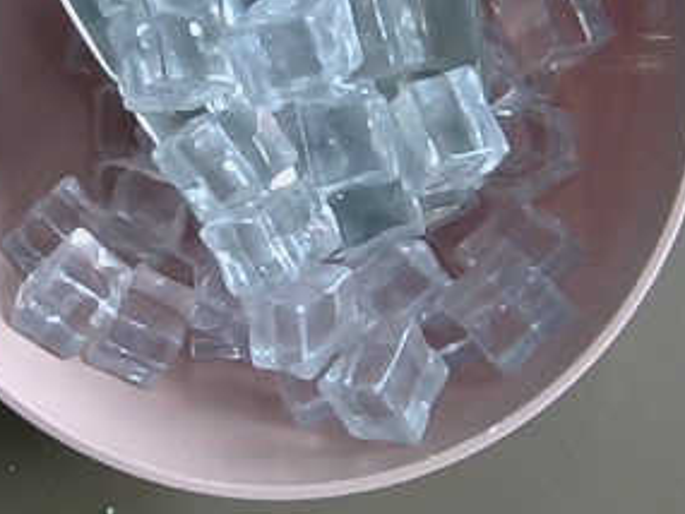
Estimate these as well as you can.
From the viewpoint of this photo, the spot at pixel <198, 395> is 30.2cm away.
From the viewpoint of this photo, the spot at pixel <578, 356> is 25.7cm away.
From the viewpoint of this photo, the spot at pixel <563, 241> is 28.4cm away.
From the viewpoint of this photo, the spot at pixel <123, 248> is 29.6cm away.
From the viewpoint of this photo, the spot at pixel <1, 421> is 35.2cm away.
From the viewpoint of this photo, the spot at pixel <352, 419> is 27.2cm away.
